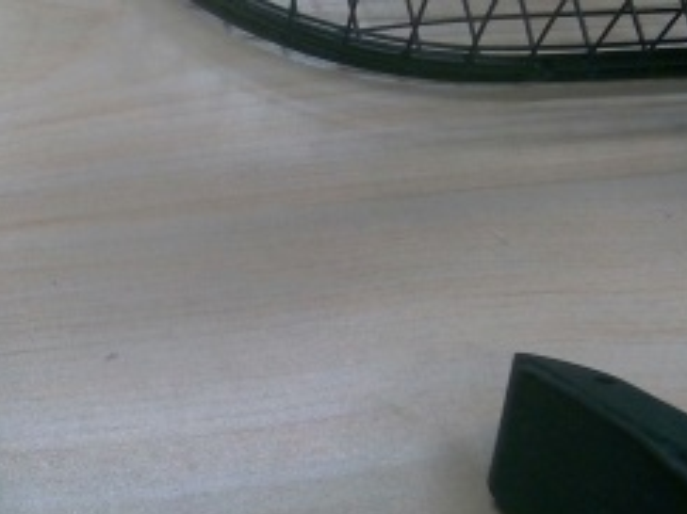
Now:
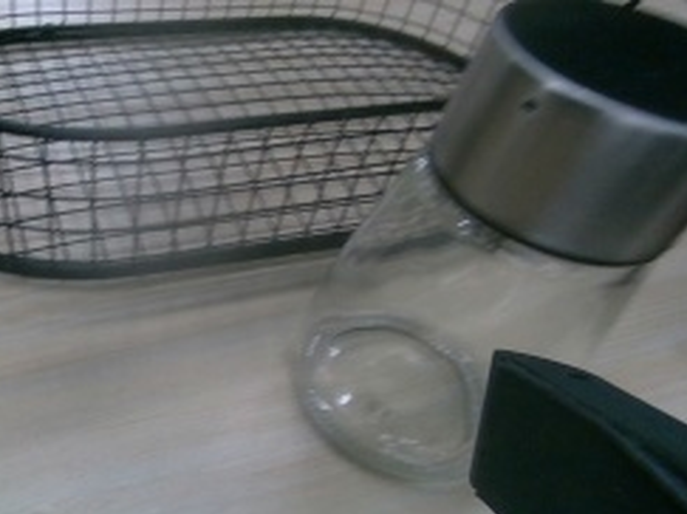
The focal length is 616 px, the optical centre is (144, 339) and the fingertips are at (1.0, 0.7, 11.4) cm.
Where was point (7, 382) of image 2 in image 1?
[329, 210]
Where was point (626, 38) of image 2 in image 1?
out of view
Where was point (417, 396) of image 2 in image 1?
out of view
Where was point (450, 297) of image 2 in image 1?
out of view
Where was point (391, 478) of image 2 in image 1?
out of view
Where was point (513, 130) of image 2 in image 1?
out of view
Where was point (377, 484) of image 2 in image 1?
out of view
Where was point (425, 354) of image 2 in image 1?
out of view
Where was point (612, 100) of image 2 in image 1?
out of view
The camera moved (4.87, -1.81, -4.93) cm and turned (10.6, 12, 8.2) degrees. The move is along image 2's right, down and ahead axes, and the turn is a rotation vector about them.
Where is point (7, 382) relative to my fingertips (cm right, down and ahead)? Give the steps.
Same point in image 1: (329, 210)
Lens distortion: small
Corrected for the turn = (329, 210) rotated by (-10.6, -12, -8.2) degrees = (181, 314)
Disparity in x = 181 - 7 = 174 px
Pixels from centre = 181 - 144 = 37 px
Depth = (focal length * move right - pixels from centre * move ahead) / disparity = (616 * 4.87 - 37 * (-4.93)) / 174 = (2999.92 - (-182.41)) / 174 = 3182.33 / 174 = 18.3 cm
Right of the camera = (x - centre x) * depth / focal length = (7 - 144) * 18.3 / 616 = -4.1 cm
Down from the camera = (y - centre y) * depth / focal length = (382 - 339) * 18.3 / 616 = 1.3 cm
From the fingertips = (right, down, depth) - fingertips = (-4.1, 1.3, 18.3) - (1.0, 0.7, 11.4) = (-5.1, 0.6, 6.9) cm
Between the fingers? no
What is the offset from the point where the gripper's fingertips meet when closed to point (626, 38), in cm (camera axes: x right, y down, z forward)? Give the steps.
Same point in image 1: out of view, so can't triangulate
Depth by eye ~ 11.4 cm
Right of the camera = (x - centre x) * depth / focal length = (626 - 144) * 11.4 / 616 = 8.9 cm
Down from the camera = (y - centre y) * depth / focal length = (38 - 339) * 11.4 / 616 = -5.6 cm
From the fingertips = (right, down, depth) - fingertips = (8.9, -5.6, 11.4) - (1.0, 0.7, 11.4) = (7.9, -6.3, 0.0) cm
Between the fingers? no
